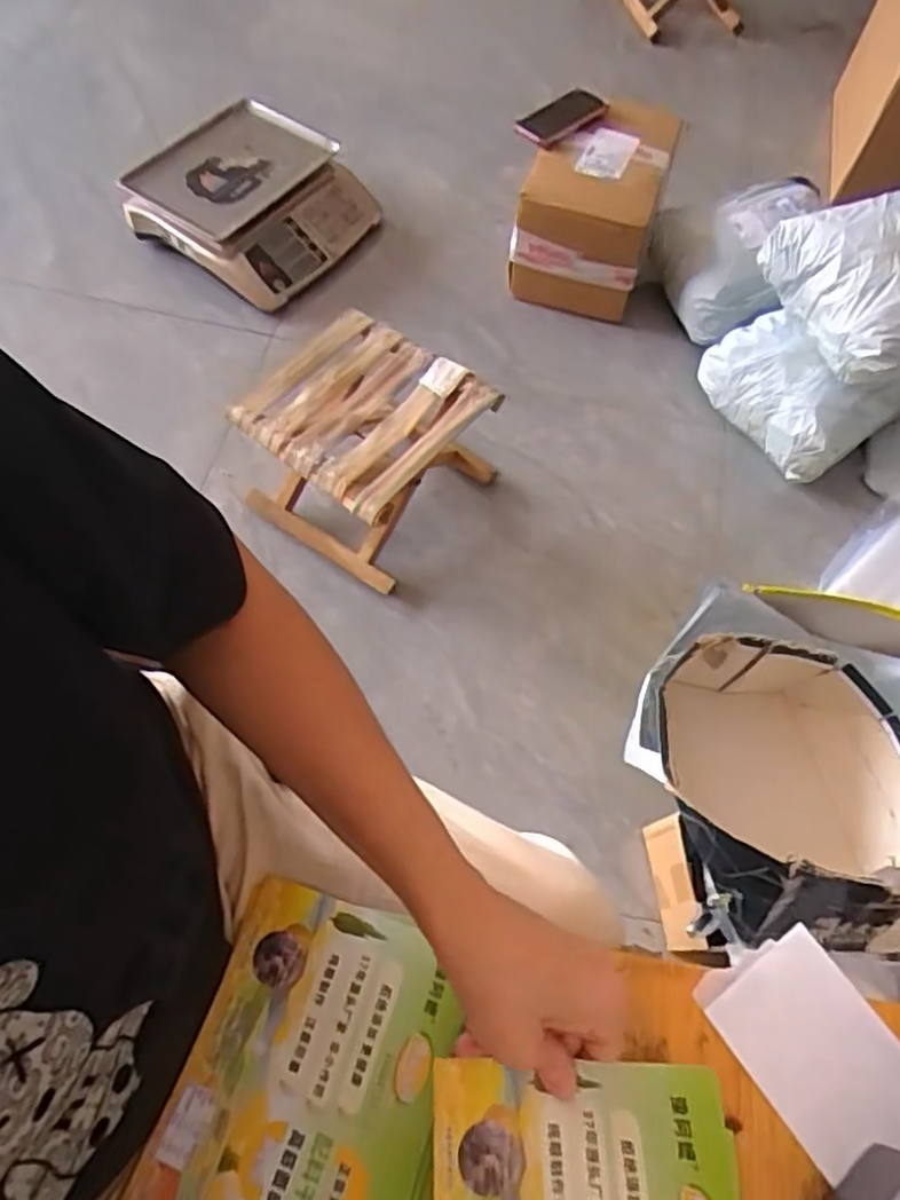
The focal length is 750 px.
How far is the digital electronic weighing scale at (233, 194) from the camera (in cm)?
140.7
